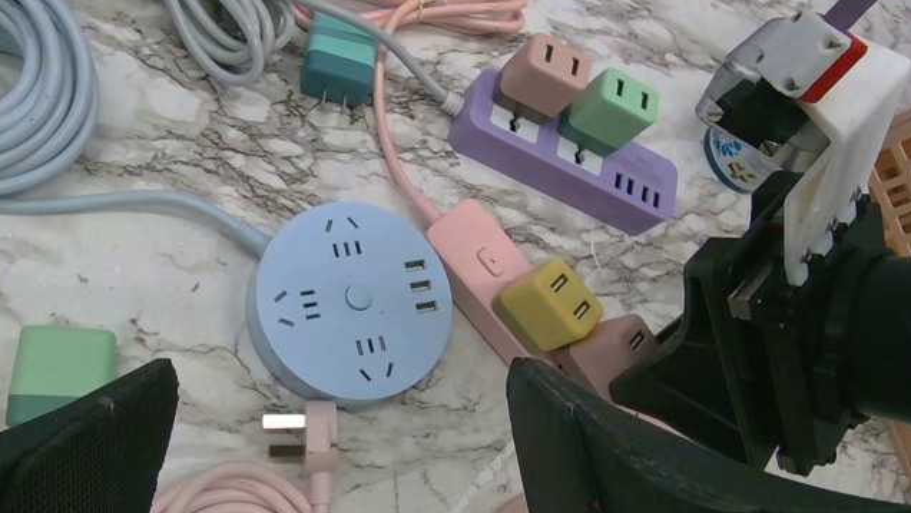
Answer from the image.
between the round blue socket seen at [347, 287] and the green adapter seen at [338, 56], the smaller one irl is the green adapter.
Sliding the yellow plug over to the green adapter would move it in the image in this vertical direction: up.
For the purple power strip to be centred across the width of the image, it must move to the left.
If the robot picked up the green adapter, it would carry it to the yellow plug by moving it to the right in the frame.
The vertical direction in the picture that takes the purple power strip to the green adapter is up.
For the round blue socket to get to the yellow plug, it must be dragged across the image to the right.
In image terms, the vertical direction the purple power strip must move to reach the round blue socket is down.
